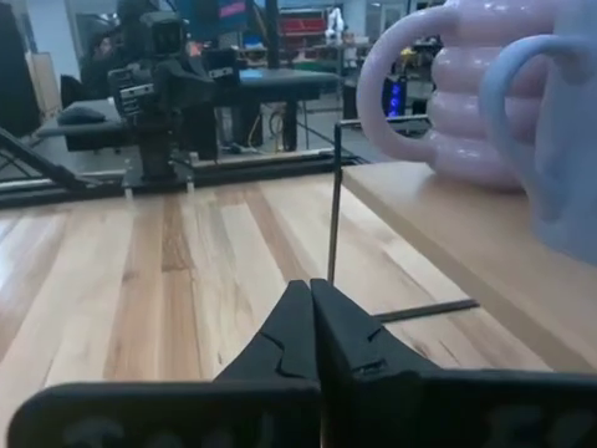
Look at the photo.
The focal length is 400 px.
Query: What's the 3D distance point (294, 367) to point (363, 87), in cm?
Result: Just about 19.9 cm.
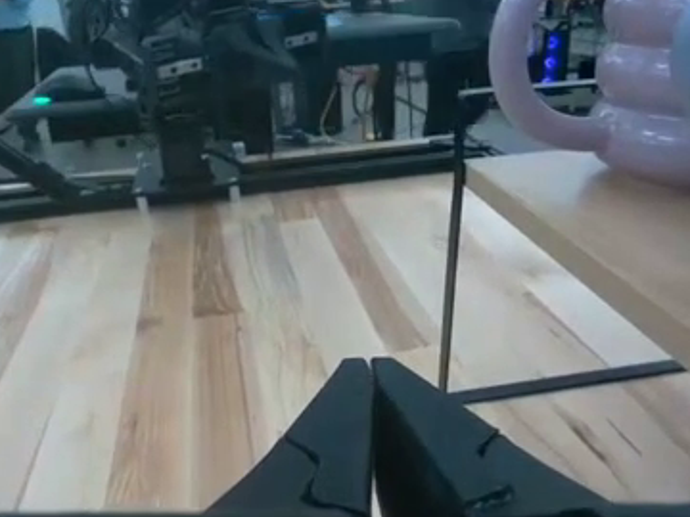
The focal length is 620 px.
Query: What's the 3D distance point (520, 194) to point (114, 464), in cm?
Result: Just about 25.3 cm.
